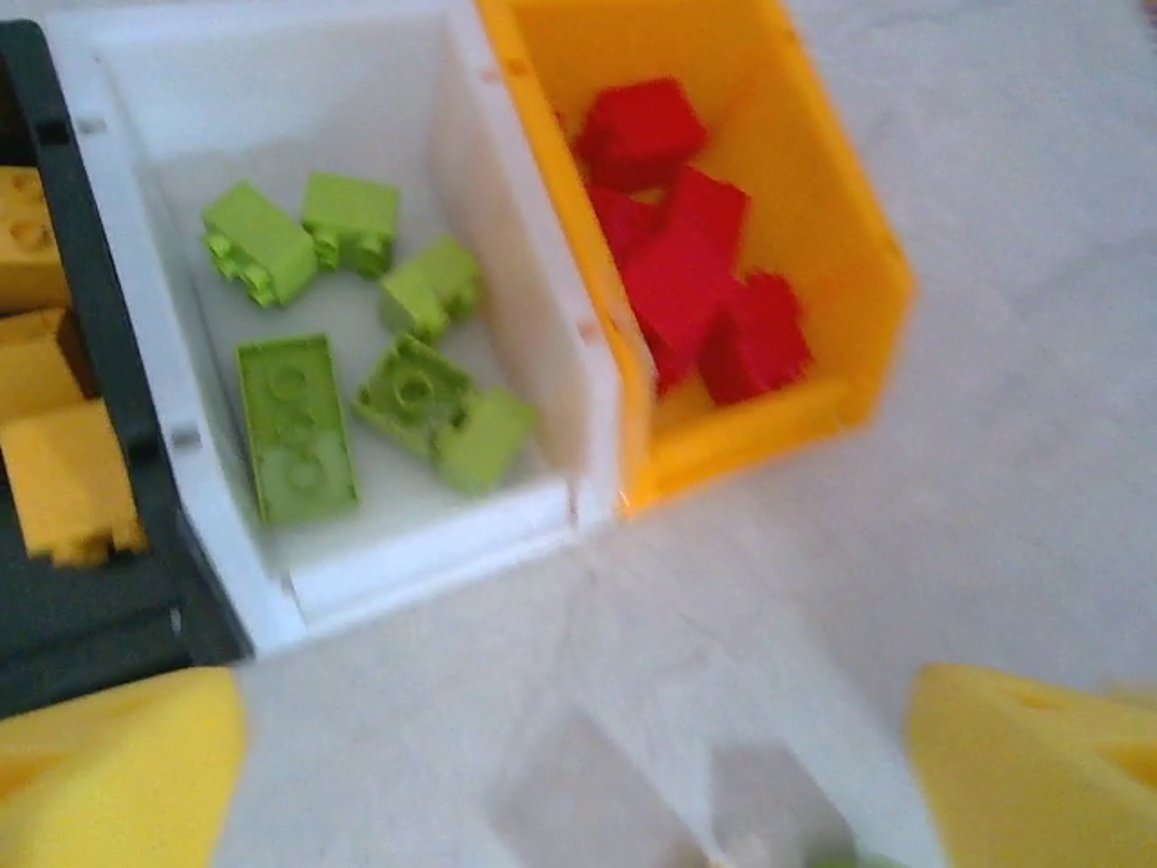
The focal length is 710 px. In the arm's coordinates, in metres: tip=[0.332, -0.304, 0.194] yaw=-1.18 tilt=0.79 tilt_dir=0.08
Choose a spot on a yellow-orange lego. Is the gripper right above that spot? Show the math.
Yellow-orange lego: pixel (62, 452)
Spot straight below the gripper: (425, 669)
Gap right in the image ≈ -0.112 m
Gap up in the image ≈ 0.061 m
Image right, in the arm's axes = (cos(yaw), sin(yaw)) = (cos(-1.18), sin(-1.18)) = (0.381, -0.925)
Image up, in the arm's axes = (-sin(yaw), cos(yaw)) = (0.925, 0.381)
Move = gap right × image right + gap up × image up = -0.112 × (0.381, -0.925) + 0.061 × (0.925, 0.381) = (0.014, 0.127) m
Goal = tip + move = (0.332, -0.304) + (0.014, 0.127) = (0.346, -0.177) m
Distance to move = √(0.014² + 0.127²) = 0.128 m
Lined up (within 0.02 m)? 0.128 ≥ 0.02, so no
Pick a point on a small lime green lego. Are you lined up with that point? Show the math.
Small lime green lego: pixel (351, 212)
Spot straight below the gripper: (425, 669)
Gap right in the image ≈ -0.039 m
Gap up in the image ≈ 0.152 m
Image right, in the arm's axes = (cos(yaw), sin(yaw)) = (cos(-1.18), sin(-1.18)) = (0.381, -0.925)
Image up, in the arm's axes = (-sin(yaw), cos(yaw)) = (0.925, 0.381)
Move = gap right × image right + gap up × image up = -0.039 × (0.381, -0.925) + 0.152 × (0.925, 0.381) = (0.126, 0.094) m
Goal = tip + move = (0.332, -0.304) + (0.126, 0.094) = (0.458, -0.210) m
Distance to move = √(0.126² + 0.094²) = 0.157 m
Lined up (within 0.02 m)? 0.157 ≥ 0.02, so no
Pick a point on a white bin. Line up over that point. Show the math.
White bin: pixel (194, 100)
Spot straight below the gripper: (425, 669)
Gap right in the image ≈ -0.088 m
Gap up in the image ≈ 0.172 m
Image right, in the arm's axes = (cos(yaw), sin(yaw)) = (cos(-1.18), sin(-1.18)) = (0.381, -0.925)
Image up, in the arm's axes = (-sin(yaw), cos(yaw)) = (0.925, 0.381)
Move = gap right × image right + gap up × image up = -0.088 × (0.381, -0.925) + 0.172 × (0.925, 0.381) = (0.126, 0.147) m
Goal = tip + move = (0.332, -0.304) + (0.126, 0.147) = (0.458, -0.157) m
Distance to move = √(0.126² + 0.147²) = 0.194 m
Lined up before moving (within 0.02 m)? 0.194 ≥ 0.02, so no
